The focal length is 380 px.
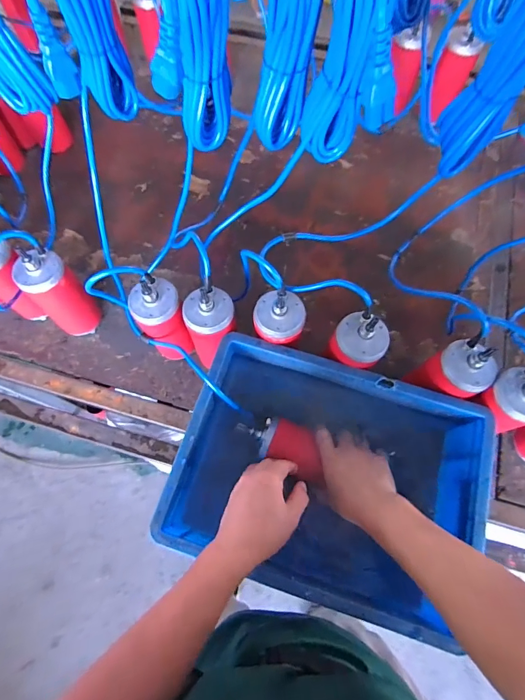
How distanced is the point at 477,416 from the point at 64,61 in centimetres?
60.4

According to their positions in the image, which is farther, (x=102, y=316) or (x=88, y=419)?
(x=102, y=316)

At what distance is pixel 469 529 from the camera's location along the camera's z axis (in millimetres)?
477

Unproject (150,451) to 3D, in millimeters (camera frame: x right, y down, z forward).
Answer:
(-191, 173, 639)

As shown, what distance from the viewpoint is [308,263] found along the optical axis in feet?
2.44

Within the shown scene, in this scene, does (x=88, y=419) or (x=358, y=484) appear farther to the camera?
(x=88, y=419)

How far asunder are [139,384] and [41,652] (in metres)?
1.11

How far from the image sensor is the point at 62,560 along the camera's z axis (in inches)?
49.24

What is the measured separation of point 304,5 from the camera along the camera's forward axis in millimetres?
333

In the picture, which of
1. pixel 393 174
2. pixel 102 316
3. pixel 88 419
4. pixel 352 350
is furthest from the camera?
pixel 393 174

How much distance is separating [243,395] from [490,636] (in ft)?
1.39

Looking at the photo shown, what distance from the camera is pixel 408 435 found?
587mm

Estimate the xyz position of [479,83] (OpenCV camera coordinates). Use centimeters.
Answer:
(20.7, -25.3, 35.7)

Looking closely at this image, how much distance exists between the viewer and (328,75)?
0.37m

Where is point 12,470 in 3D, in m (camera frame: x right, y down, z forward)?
(-0.894, 0.432, 1.344)

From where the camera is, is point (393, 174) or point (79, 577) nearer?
point (393, 174)

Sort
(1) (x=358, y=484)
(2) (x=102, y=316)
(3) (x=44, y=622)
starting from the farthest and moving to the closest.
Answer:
(3) (x=44, y=622)
(2) (x=102, y=316)
(1) (x=358, y=484)

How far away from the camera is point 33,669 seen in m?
1.15

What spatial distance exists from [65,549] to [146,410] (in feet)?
3.09

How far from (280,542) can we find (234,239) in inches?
23.64

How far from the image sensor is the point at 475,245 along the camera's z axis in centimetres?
78.6

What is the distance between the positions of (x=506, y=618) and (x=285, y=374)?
0.40 m

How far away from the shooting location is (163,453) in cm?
63.6
